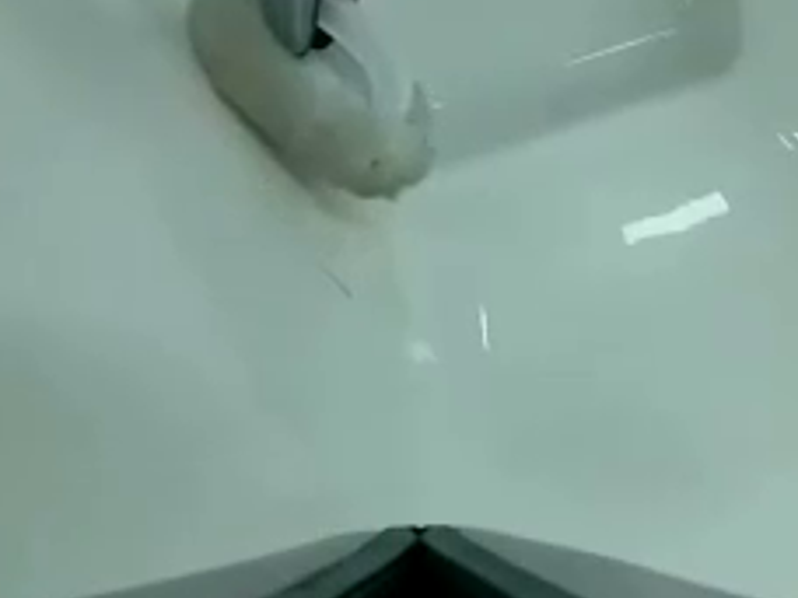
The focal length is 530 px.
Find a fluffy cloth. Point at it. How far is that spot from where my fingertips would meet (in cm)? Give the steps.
Where the fingertips would meet: pixel (391, 510), depth ~ 10.7 cm
Fluffy cloth: pixel (313, 110), depth ~ 30.5 cm
Forward = object depth - fingertip depth = 30.5 - 10.7 = 19.8 cm
Right of the fingertips ~ -5.9 cm
Down from the fingertips ~ -14.3 cm
Straight-line distance = sqrt(forward**2 + right**2 + down**2) = sqrt(19.8**2 + (-5.9)**2 + (-14.3)**2) = 25.1 cm
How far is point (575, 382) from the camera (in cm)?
46.6
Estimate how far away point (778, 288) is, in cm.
45.8
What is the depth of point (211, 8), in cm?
29.5
